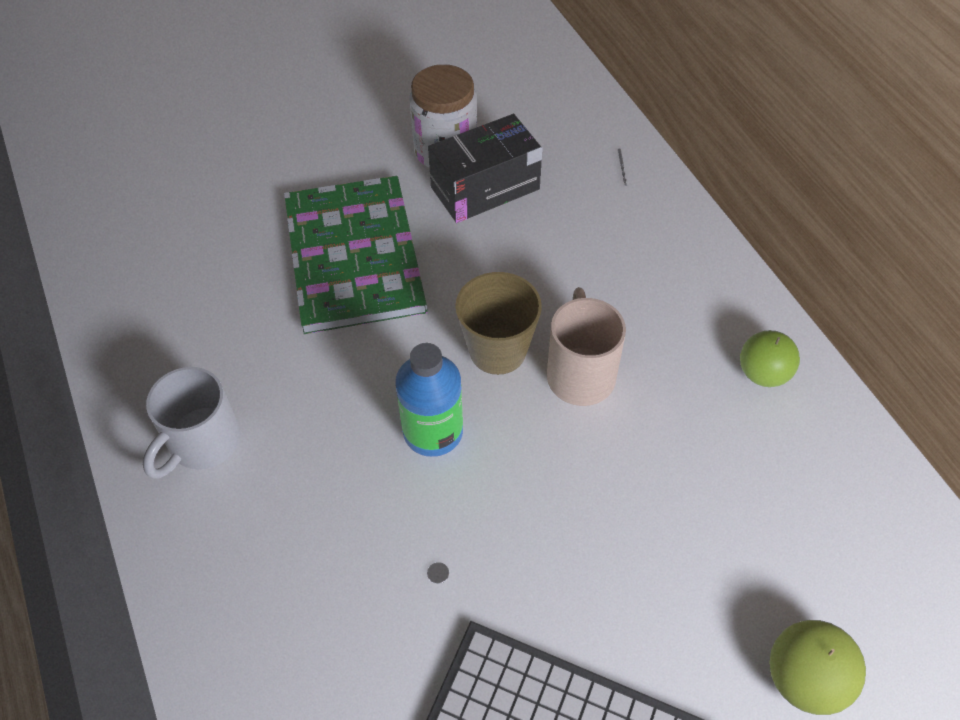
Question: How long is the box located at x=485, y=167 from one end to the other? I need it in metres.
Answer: 0.143 meters

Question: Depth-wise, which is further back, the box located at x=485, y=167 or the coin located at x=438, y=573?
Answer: The box

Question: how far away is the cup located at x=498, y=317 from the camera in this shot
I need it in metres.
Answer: 1.059 meters

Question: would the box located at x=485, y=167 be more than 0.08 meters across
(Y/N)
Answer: Y

